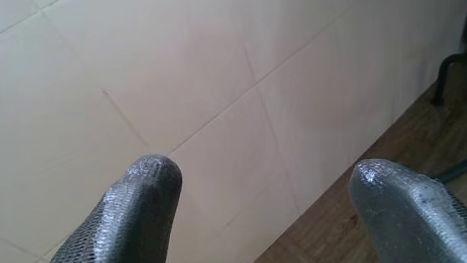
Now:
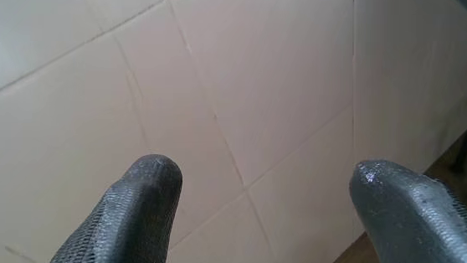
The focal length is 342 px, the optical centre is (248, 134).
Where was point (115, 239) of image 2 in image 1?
on the gripper
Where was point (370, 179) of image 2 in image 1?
on the gripper
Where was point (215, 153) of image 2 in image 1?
[235, 42]
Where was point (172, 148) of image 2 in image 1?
[206, 30]
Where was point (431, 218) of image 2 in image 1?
on the gripper
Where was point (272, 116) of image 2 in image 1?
[275, 18]
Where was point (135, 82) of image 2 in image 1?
out of view
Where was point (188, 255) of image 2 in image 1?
[217, 134]
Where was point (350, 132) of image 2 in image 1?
[337, 46]
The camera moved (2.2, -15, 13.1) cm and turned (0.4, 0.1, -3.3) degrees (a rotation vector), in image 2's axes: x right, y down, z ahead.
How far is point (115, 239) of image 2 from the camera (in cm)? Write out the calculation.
Match in image 1: it moves with the camera, so can't triangulate
Depth ~ 6.1 cm
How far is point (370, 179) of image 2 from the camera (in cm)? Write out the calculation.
Match in image 1: it moves with the camera, so can't triangulate
Depth ~ 9.0 cm
